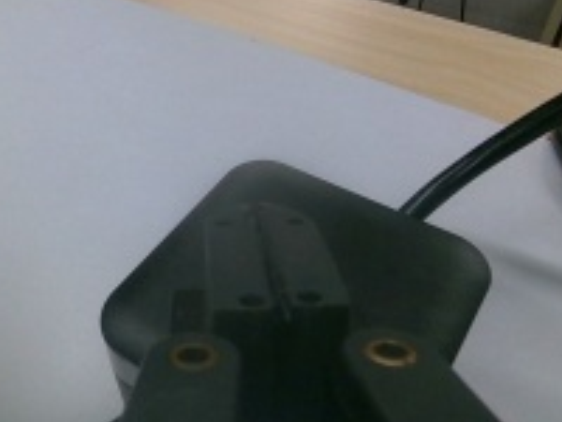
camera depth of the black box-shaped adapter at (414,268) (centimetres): 12.2
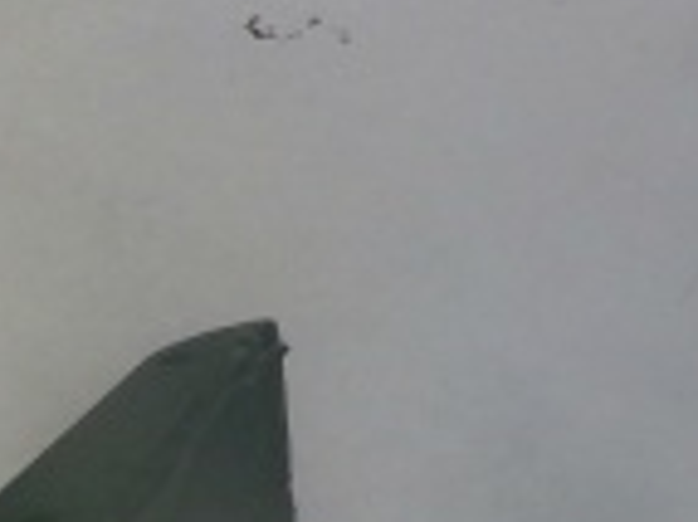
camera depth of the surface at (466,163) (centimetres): 20.5
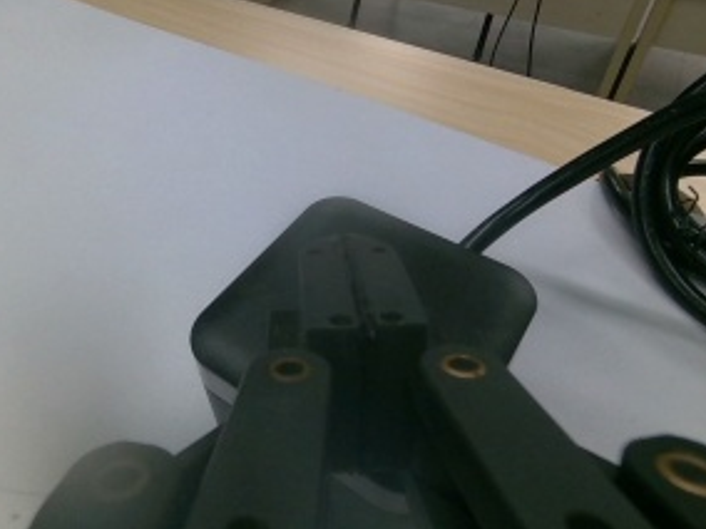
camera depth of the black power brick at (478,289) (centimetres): 12.3
